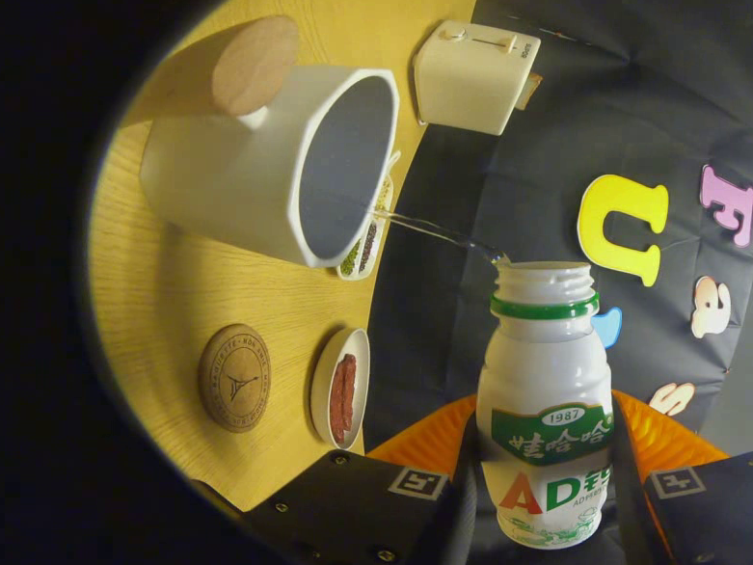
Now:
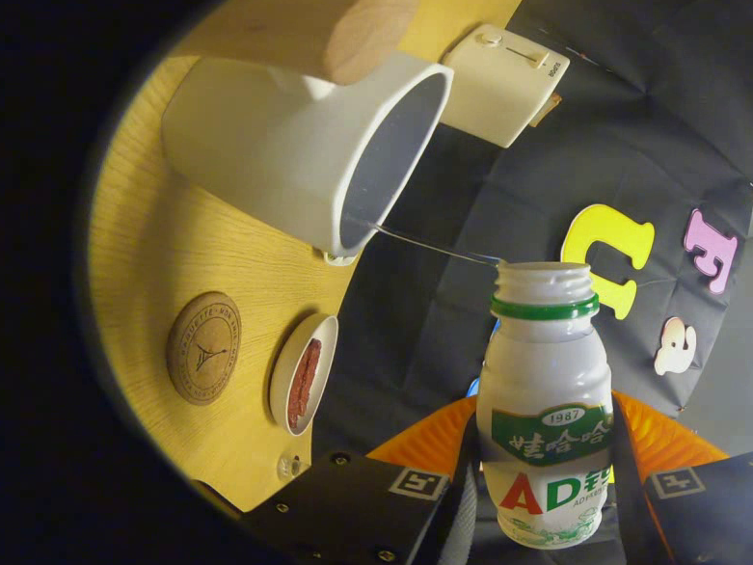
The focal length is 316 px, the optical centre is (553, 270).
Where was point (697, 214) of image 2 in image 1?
[708, 170]
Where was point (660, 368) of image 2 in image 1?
[698, 331]
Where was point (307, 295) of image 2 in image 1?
[330, 313]
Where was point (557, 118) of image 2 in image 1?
[547, 97]
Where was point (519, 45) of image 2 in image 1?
[485, 35]
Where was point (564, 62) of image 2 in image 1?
[535, 42]
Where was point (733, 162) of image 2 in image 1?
[733, 114]
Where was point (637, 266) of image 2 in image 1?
[657, 230]
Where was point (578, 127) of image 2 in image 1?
[570, 103]
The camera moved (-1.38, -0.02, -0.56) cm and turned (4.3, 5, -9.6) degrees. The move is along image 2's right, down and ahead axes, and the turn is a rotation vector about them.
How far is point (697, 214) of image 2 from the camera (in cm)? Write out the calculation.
In image 1: (708, 170)
Lens distortion: too large to triangulate
Estimated depth ≈ 121.6 cm
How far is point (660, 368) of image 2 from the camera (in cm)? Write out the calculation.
In image 1: (698, 331)
Lens distortion: too large to triangulate
Estimated depth ≈ 110.3 cm
